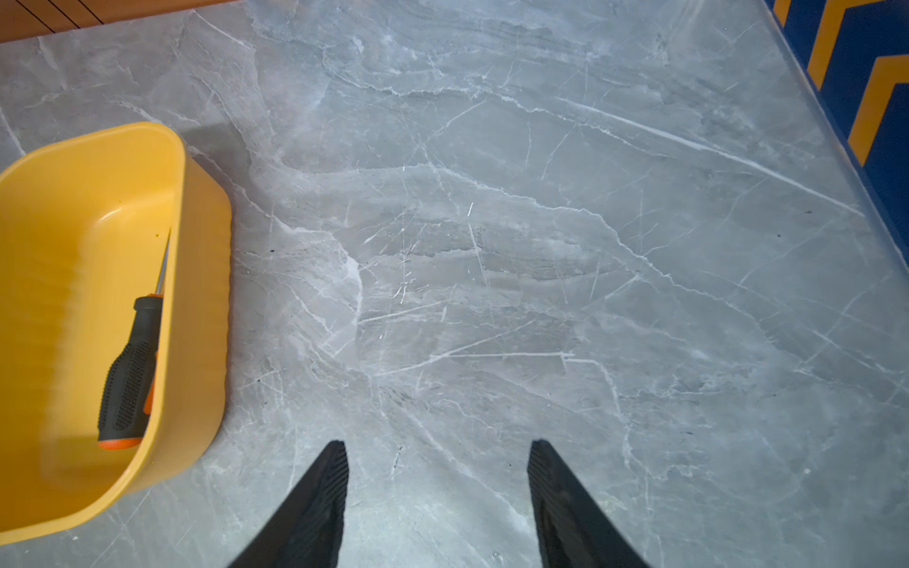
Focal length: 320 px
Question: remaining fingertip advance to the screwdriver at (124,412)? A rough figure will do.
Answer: approximately 9 centimetres

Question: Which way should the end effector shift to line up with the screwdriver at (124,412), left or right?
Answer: left

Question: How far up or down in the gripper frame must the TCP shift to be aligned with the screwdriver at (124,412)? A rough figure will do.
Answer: down by 8 centimetres

